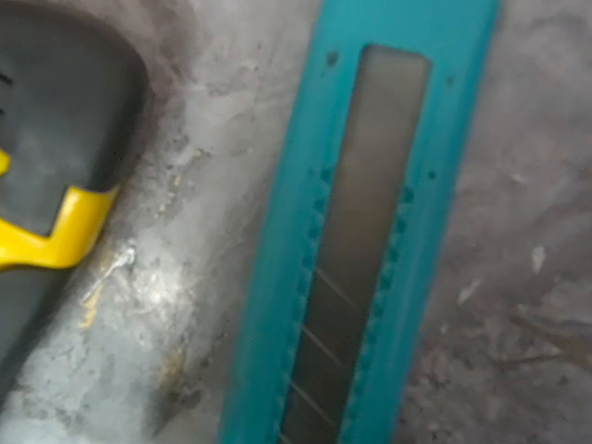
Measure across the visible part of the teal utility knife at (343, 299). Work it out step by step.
Real size ≈ 2.8 cm
Endpoints: (253, 276), (420, 320)
Size in pixels = √((420 − 253)² + (320 − 276)²) = 173 px
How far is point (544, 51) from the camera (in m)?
0.076
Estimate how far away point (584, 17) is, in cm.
7.5
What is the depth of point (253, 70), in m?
0.084
